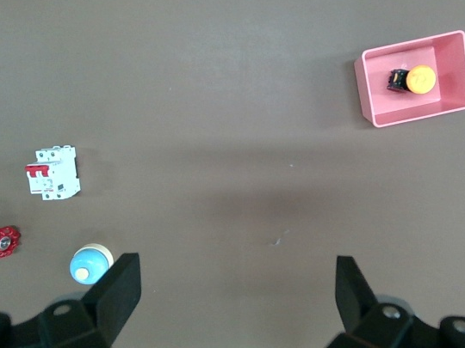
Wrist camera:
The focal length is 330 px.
offset from gripper axis to the yellow cap at (420, 77) - 22.6 cm right, 11.4 cm up
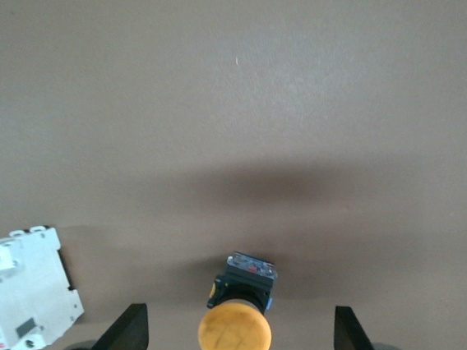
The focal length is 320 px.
offset from gripper axis to the yellow cap at (234, 336) - 0.5 cm left, 1.2 cm down
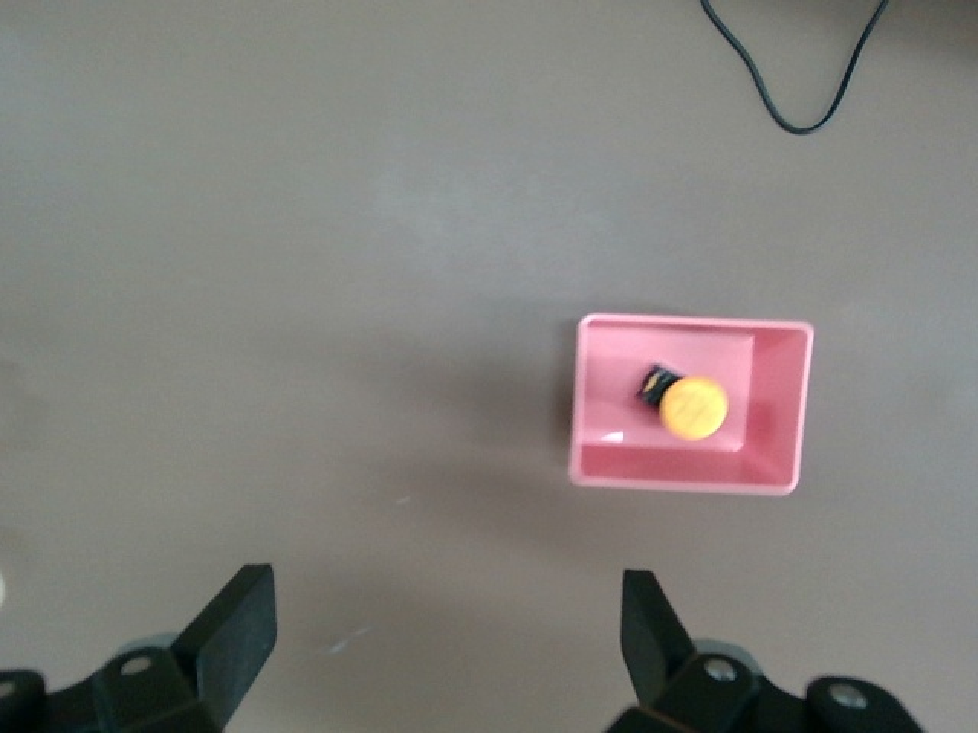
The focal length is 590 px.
offset from gripper axis to the yellow cap at (694, 405) - 13.4 cm right, 1.5 cm up
